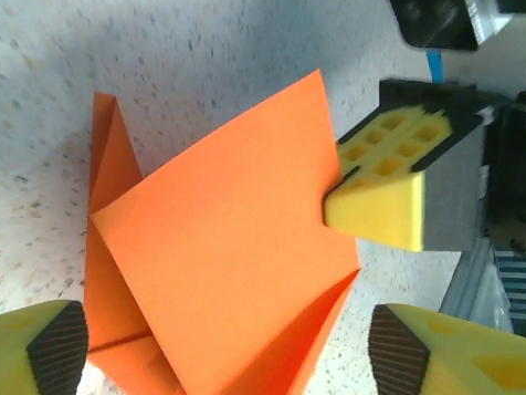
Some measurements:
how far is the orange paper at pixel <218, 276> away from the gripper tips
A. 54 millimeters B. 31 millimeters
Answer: A
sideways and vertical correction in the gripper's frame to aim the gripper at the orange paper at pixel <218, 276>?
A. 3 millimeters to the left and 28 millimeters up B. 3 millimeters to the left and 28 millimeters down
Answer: B
